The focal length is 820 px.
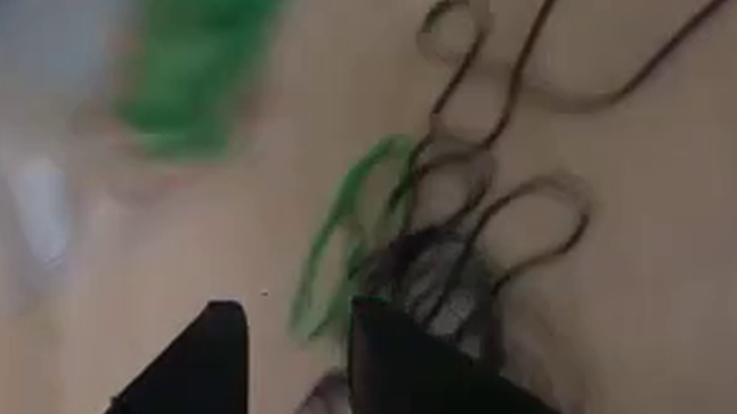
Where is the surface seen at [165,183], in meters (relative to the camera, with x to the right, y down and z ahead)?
(-0.085, -0.010, 0.334)

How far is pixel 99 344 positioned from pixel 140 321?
0.93 inches

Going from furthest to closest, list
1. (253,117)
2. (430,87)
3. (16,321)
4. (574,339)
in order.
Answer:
(16,321) → (253,117) → (430,87) → (574,339)

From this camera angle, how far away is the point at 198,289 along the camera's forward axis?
31.9 cm

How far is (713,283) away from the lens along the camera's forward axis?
24.9 cm

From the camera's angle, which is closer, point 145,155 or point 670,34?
point 670,34

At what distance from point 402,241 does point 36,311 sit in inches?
6.99

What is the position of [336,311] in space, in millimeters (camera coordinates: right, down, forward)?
(-12, 37, 293)

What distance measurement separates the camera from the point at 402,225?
0.946 feet

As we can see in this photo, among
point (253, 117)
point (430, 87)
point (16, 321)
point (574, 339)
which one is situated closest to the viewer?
point (574, 339)

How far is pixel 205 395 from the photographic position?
0.075 m

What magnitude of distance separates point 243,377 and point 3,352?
12.46 inches

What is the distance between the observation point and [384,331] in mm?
95

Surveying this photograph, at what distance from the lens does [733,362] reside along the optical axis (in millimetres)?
243

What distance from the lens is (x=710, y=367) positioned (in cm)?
24.5

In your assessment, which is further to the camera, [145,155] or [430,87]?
[145,155]

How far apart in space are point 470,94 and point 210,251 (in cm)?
11.6

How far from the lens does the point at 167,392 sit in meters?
0.075

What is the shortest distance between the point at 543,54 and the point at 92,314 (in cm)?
20.9

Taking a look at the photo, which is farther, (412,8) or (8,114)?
(8,114)

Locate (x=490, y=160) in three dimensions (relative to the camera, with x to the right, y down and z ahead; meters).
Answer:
(0.039, -0.016, 0.280)

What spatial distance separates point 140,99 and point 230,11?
0.053 meters

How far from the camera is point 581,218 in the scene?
26.6 cm
